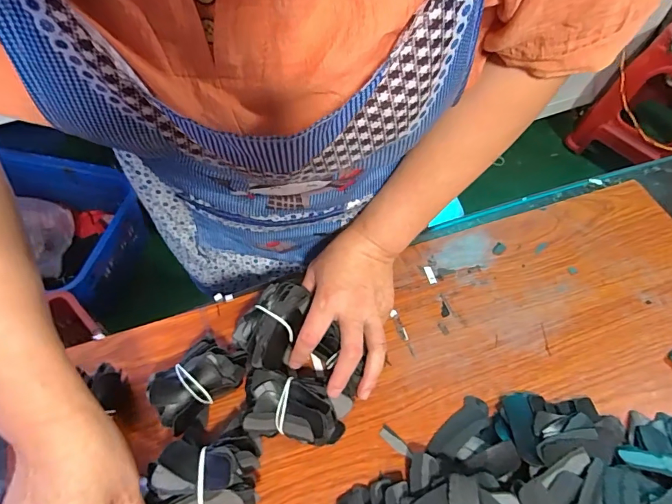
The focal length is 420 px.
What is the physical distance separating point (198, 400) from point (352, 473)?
16.3cm

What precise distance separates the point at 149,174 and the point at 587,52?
0.415 m

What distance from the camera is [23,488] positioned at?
0.279 metres

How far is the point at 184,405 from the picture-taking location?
0.397 m

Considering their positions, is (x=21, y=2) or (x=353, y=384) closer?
(x=21, y=2)

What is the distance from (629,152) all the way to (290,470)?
163.6cm

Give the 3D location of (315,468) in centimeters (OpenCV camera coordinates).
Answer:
(-2.0, 21.1, 41.0)

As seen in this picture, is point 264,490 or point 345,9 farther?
point 264,490

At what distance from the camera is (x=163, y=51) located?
20.4 cm

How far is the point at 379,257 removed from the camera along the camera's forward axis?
0.435m

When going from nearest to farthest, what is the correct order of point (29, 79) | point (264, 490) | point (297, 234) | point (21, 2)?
point (21, 2), point (29, 79), point (264, 490), point (297, 234)

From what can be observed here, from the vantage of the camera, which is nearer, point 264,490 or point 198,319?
point 264,490

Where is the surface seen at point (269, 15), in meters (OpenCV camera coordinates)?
(-0.030, -0.107, 0.190)

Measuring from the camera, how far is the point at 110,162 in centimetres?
132.6

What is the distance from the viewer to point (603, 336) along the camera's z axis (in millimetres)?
487

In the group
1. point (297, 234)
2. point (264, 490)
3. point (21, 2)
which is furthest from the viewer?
point (297, 234)

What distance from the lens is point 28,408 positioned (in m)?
0.273

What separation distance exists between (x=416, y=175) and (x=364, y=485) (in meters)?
0.296

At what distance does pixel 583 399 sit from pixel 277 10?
0.460 meters

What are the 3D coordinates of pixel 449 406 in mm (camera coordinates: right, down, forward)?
(117, 160, 437)

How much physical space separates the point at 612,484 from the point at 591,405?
0.078 meters

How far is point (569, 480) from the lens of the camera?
37.9cm

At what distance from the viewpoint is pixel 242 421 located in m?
0.398
